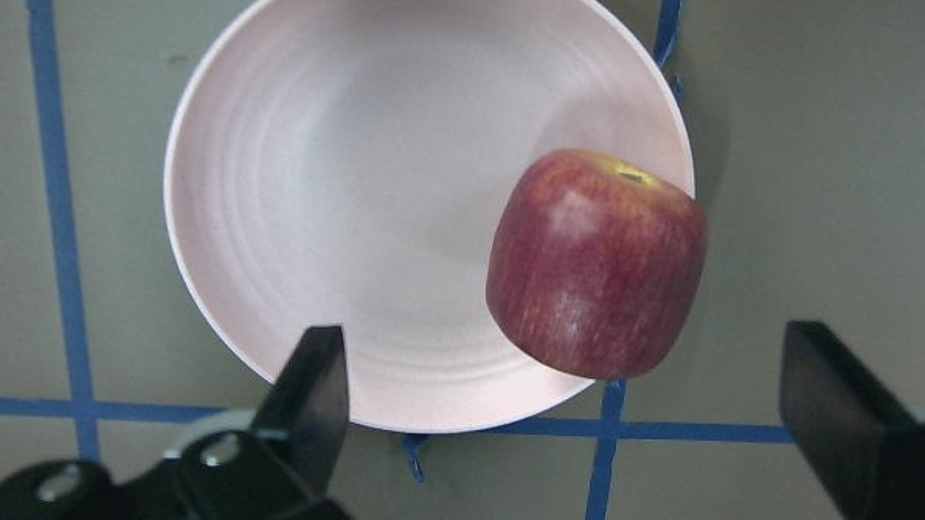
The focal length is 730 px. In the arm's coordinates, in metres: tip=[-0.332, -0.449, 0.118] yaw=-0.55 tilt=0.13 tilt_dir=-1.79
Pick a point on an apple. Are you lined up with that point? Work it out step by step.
Apple: at (598, 250)
Spot straight below the gripper: (537, 198)
Offset right in the image ≈ 0.018 m
Offset up in the image ≈ -0.010 m
Image right, in the arm's axes = (cos(yaw), sin(yaw)) = (cos(-0.55), sin(-0.55)) = (0.853, -0.523)
Image up, in the arm's axes = (-sin(yaw), cos(yaw)) = (0.523, 0.853)
Move = offset right · image right + offset up · image up = 0.018 · (0.853, -0.523) + (-0.010) · (0.523, 0.853) = (0.010, -0.018) m
Target = tip + move = (-0.332, -0.449) + (0.010, -0.018) = (-0.322, -0.467) m
Distance to move = √(0.010² + (-0.018)²) = 0.021 m
Lined up (within 0.02 m)? 0.021 ≥ 0.02, so no
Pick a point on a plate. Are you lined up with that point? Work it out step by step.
Plate: at (360, 124)
Spot straight below the gripper: (537, 198)
Offset right in the image ≈ -0.066 m
Offset up in the image ≈ 0.014 m
Image right, in the arm's axes = (cos(yaw), sin(yaw)) = (cos(-0.55), sin(-0.55)) = (0.853, -0.523)
Image up, in the arm's axes = (-sin(yaw), cos(yaw)) = (0.523, 0.853)
Move = offset right · image right + offset up · image up = -0.066 · (0.853, -0.523) + 0.014 · (0.523, 0.853) = (-0.049, 0.046) m
Target = tip + move = (-0.332, -0.449) + (-0.049, 0.046) = (-0.381, -0.403) m
Distance to move = √((-0.049)² + 0.046²) = 0.067 m
Lined up (within 0.02 m)? 0.067 ≥ 0.02, so no
